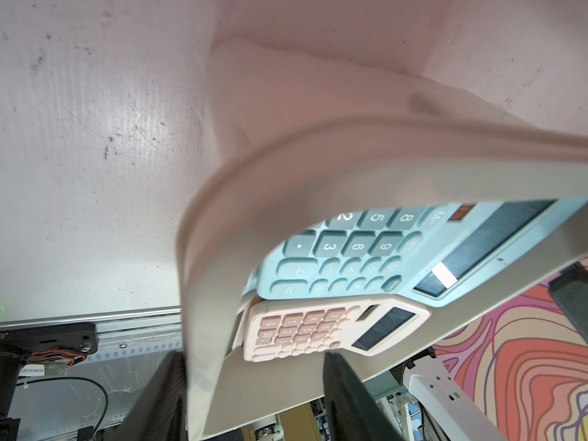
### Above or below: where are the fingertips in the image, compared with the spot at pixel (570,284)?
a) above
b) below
b

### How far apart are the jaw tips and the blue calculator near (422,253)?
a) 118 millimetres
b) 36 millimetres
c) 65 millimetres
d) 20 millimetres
a

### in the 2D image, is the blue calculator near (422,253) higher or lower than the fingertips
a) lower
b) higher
b

